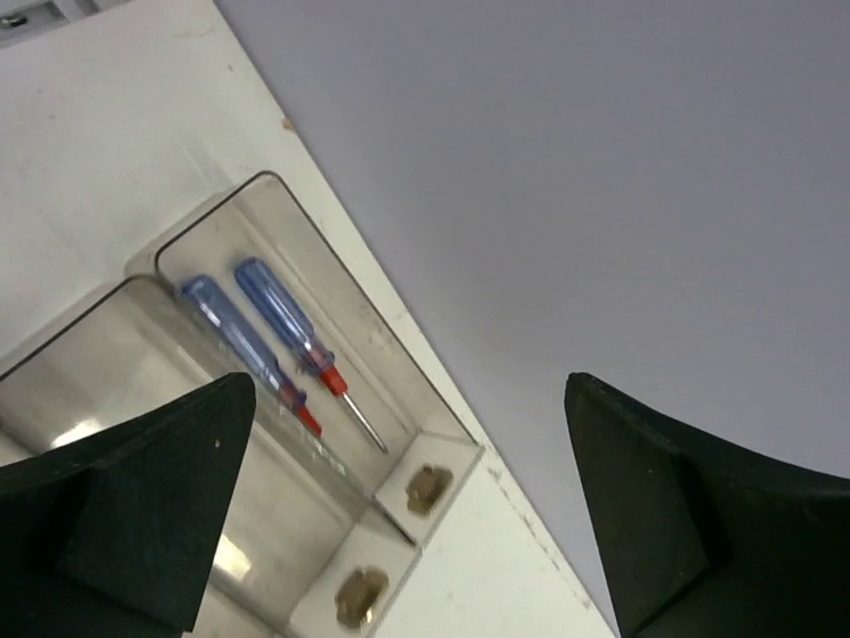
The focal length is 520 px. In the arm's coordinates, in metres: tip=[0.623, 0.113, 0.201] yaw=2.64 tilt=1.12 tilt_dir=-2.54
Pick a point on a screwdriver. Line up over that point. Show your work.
Screwdriver: at (258, 282)
Spot straight below the gripper: (185, 368)
Gap right in the image ≈ 0.033 m
Gap up in the image ≈ 0.049 m
Image right, in the arm's axes = (cos(yaw), sin(yaw)) = (cos(2.64), sin(2.64)) = (-0.877, 0.481)
Image up, in the arm's axes = (-sin(yaw), cos(yaw)) = (-0.481, -0.877)
Move = gap right * image right + gap up * image up = 0.033 * (-0.877, 0.481) + 0.049 * (-0.481, -0.877) = (-0.053, -0.027) m
Goal = tip + move = (0.623, 0.113) + (-0.053, -0.027) = (0.570, 0.086) m
Length of the move = sqrt((-0.053)^2 + (-0.027)^2) = 0.059 m
Lined up before moving (within 0.02 m)? 0.059 >= 0.02, so no
